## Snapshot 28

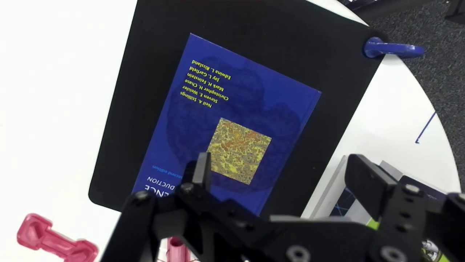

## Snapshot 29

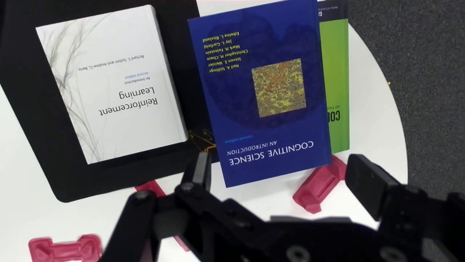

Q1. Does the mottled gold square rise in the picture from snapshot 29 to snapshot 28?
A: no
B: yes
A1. A

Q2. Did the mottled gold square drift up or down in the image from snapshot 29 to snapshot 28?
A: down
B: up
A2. A

